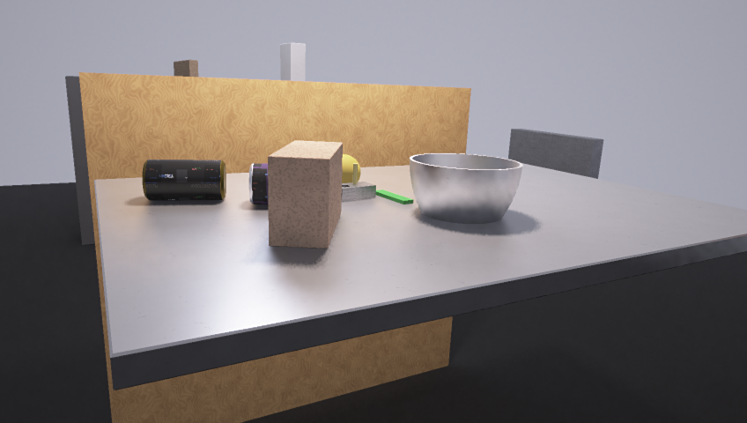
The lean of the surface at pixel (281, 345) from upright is 0°.
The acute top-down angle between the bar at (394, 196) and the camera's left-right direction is 56°.
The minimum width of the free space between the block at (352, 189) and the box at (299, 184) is 8 centimeters.
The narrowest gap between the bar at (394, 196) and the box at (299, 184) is 13 centimeters.
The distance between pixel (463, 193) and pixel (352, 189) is 22 centimeters.
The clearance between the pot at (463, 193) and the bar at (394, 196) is 2 centimeters.
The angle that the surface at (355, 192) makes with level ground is 89°.
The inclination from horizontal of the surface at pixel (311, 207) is 90°.
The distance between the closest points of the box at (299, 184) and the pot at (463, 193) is 11 centimeters.
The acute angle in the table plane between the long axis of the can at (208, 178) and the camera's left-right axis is 11°.
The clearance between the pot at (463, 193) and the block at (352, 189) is 9 centimeters.
